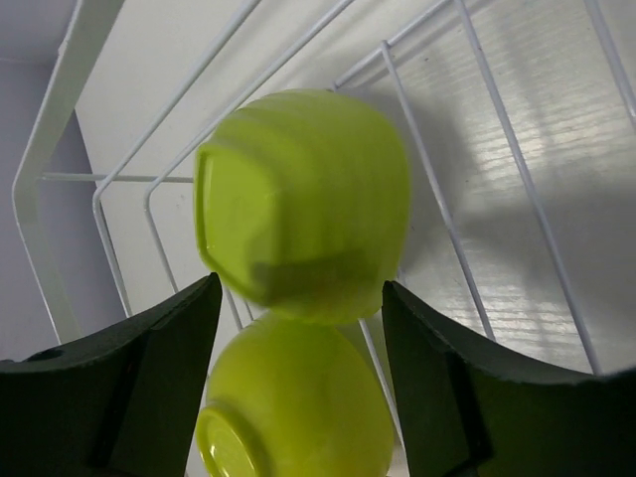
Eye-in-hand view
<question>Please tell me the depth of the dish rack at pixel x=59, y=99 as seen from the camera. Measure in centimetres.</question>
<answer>Approx. 12.5 centimetres.</answer>
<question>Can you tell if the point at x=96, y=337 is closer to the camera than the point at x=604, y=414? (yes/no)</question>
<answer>No.</answer>
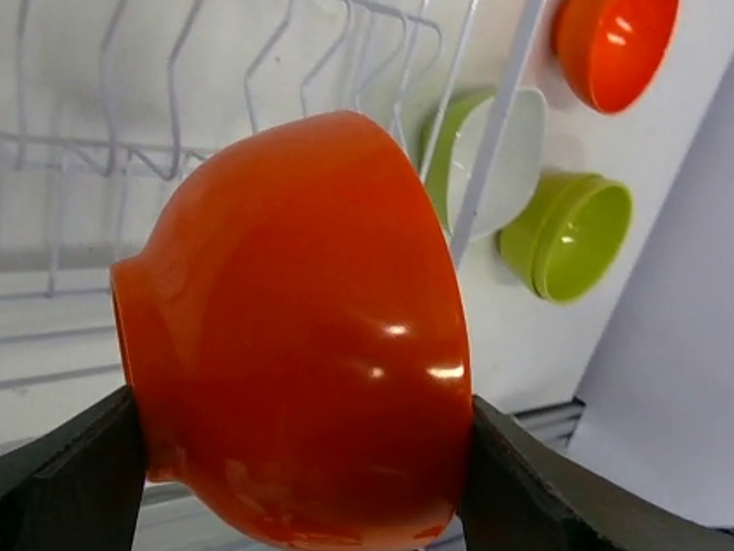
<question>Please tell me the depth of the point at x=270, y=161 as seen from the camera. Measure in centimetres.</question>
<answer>Approx. 14.0 centimetres.</answer>
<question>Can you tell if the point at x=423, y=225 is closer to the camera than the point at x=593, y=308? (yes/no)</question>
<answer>Yes.</answer>
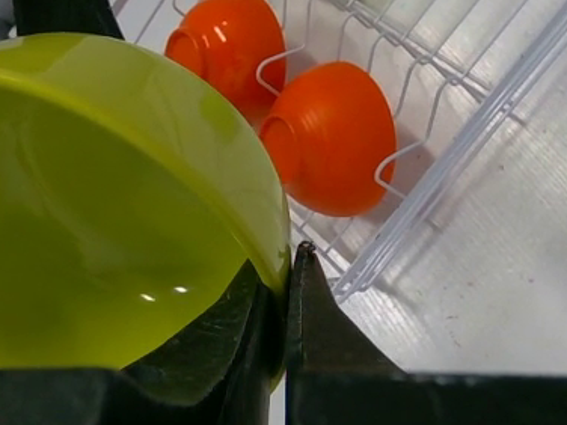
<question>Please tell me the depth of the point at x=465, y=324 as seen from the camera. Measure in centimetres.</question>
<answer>Approx. 42.0 centimetres.</answer>
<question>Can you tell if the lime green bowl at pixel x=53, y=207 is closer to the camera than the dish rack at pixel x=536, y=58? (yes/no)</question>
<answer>Yes.</answer>
